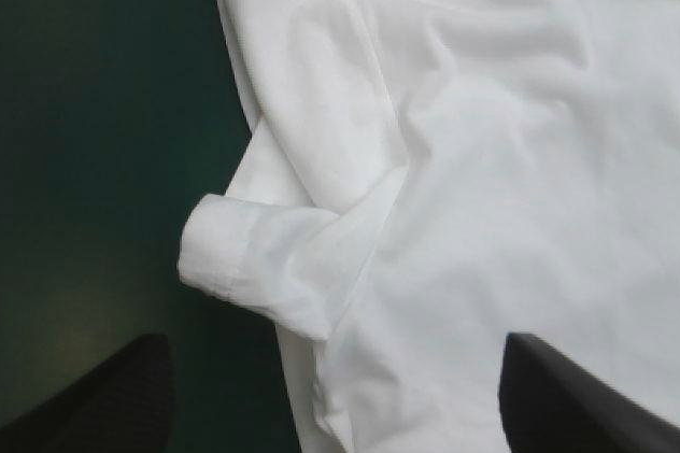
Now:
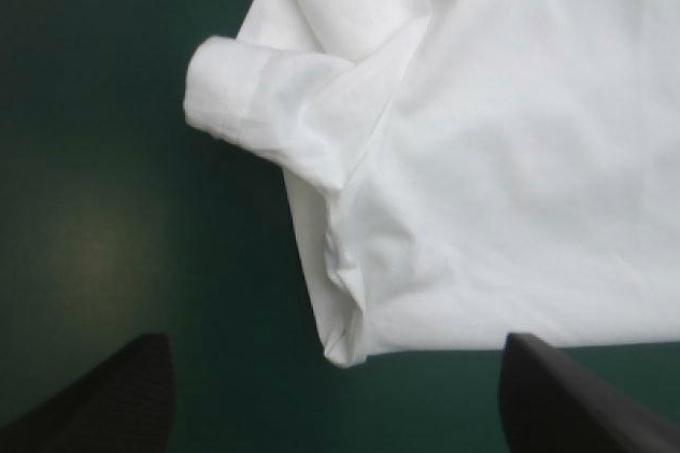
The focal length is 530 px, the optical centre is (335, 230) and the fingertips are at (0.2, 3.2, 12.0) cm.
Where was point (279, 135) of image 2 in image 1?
[268, 292]
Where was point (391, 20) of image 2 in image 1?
[372, 172]
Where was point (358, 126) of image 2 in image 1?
[343, 275]
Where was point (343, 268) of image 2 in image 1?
[331, 414]
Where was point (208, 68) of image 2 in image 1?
[201, 230]
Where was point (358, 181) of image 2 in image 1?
[344, 329]
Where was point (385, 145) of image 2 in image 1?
[369, 292]
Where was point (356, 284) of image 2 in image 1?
[344, 430]
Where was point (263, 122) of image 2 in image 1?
[252, 280]
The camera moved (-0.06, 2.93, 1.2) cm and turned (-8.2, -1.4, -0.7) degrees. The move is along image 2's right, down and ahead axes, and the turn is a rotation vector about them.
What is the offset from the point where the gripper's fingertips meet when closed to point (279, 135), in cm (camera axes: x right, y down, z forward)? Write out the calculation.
In image 1: (268, 292)
Lens distortion: small
Without the rotation = (268, 292) rotated by (8.2, 1.4, 0.7) degrees = (281, 215)
Parallax in y = 215 - 135 = 80 px
Pixels from centre = 215 - 230 = -15 px
Depth = (focal length × move down - pixels from centre × move ahead) / parallax = (530 × 2.93 - (-15) × 1.2) / 80 = (1552.9 - (-18)) / 80 = 1570.9 / 80 = 19.6 cm
Right of the camera = (x - centre x) × depth / focal length = (279 - 335) × 19.6 / 530 = -2.1 cm
Down from the camera = (y - centre y) × depth / focal length = (135 - 230) × 19.6 / 530 = -3.5 cm
From the fingertips = (right, down, depth) - fingertips = (-2.1, -3.5, 19.6) - (0.2, 3.2, 12.0) = (-2.3, -6.7, 7.6) cm
Between the fingers? no
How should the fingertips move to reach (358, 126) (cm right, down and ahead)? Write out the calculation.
In image 1: (343, 275)
Lens distortion: small
Without the rotation = (343, 275) rotated by (8.2, 1.4, 0.7) degrees = (356, 199)
Parallax in y = 199 - 126 = 73 px
Pixels from centre = 199 - 230 = -31 px
Depth = (focal length × move down - pixels from centre × move ahead) / parallax = (530 × 2.93 - (-31) × 1.2) / 73 = (1552.9 - (-37.2)) / 73 = 1590.1 / 73 = 21.8 cm
Right of the camera = (x - centre x) × depth / focal length = (358 - 335) × 21.8 / 530 = 0.9 cm
Down from the camera = (y - centre y) × depth / focal length = (126 - 230) × 21.8 / 530 = -4.3 cm
From the fingertips = (right, down, depth) - fingertips = (0.9, -4.3, 21.8) - (0.2, 3.2, 12.0) = (0.7, -7.5, 9.8) cm
Between the fingers? no
